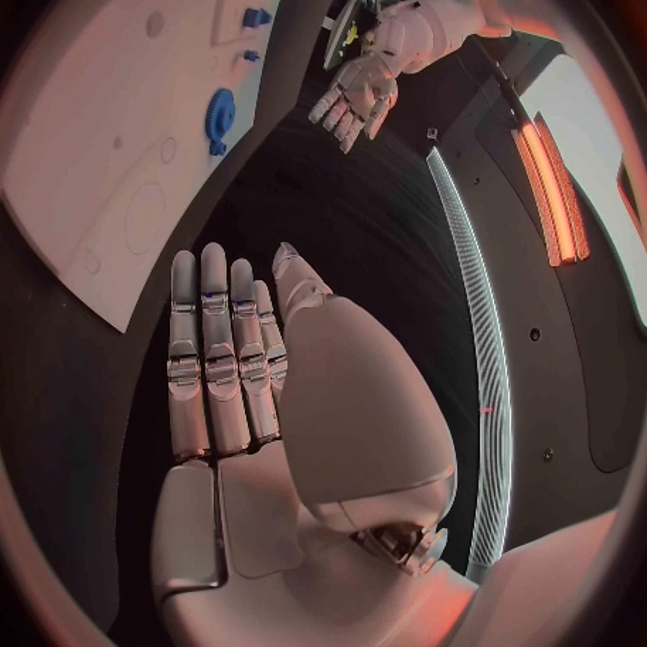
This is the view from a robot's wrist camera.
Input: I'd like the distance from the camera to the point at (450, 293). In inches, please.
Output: 48.1 in
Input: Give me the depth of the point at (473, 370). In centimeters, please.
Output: 107.5 cm
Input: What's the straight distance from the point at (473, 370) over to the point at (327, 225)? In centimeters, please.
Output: 120.7 cm
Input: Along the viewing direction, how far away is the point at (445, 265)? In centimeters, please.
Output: 132.6 cm
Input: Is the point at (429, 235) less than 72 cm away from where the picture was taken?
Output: No
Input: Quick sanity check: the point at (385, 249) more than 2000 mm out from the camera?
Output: No
